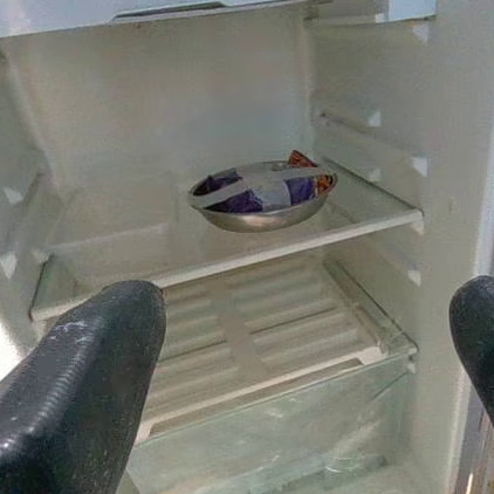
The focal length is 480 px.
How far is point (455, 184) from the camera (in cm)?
42.6
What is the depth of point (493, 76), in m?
0.357
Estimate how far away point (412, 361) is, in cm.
58.1
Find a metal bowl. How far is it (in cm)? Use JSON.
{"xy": [266, 221], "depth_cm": 46.8}
